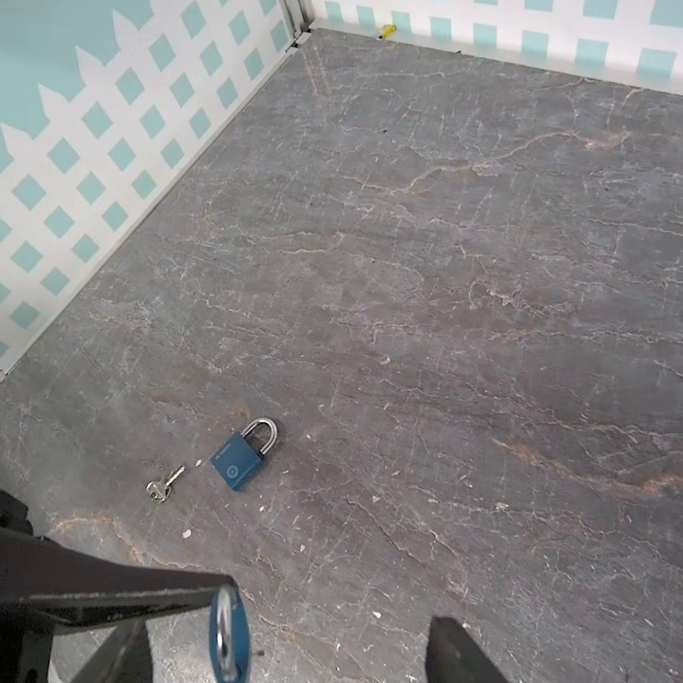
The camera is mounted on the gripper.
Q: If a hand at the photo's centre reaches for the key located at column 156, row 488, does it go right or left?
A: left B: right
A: A
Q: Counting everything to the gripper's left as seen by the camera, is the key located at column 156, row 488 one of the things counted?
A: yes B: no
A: A
